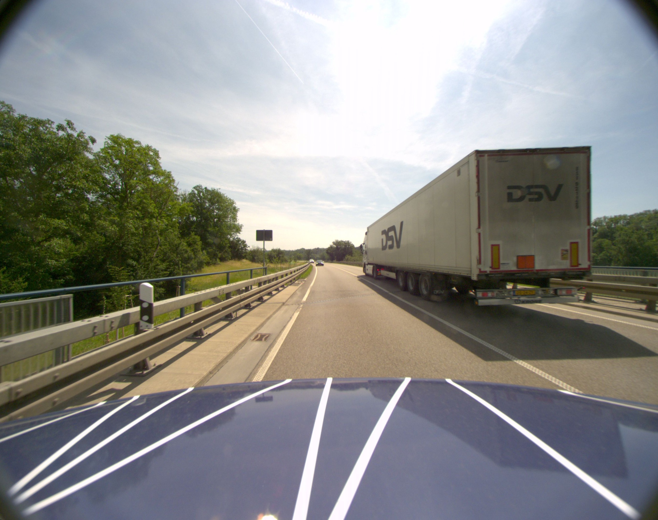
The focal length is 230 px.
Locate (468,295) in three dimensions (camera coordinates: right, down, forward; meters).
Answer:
(3.62, 0.85, 6.05)

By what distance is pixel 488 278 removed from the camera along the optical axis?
486 centimetres

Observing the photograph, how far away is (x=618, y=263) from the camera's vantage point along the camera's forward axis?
375 cm

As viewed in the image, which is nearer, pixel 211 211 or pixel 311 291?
pixel 311 291

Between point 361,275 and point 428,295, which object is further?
point 361,275

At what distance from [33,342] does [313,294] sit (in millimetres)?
8735

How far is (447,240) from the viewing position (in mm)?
6366

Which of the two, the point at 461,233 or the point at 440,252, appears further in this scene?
the point at 440,252

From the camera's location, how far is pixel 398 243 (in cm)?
1062

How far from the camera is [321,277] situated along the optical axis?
67.7 ft

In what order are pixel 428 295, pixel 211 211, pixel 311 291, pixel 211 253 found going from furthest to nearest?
pixel 211 211 > pixel 211 253 > pixel 311 291 > pixel 428 295

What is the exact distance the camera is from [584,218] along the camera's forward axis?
3.70m

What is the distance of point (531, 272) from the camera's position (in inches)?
148

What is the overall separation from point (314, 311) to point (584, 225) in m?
6.27

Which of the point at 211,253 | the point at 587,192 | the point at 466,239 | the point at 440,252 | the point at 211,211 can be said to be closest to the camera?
the point at 587,192

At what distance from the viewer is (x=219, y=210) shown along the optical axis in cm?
6334

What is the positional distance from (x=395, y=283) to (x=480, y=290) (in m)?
8.11

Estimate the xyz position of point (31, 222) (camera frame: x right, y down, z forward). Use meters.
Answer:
(-23.29, -3.10, 18.02)

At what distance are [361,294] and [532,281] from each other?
6.92m

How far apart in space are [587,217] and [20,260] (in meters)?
37.9

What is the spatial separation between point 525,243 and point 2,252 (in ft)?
109

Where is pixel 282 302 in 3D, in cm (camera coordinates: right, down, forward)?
(-186, 152, 894)

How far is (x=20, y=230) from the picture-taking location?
17.4 meters
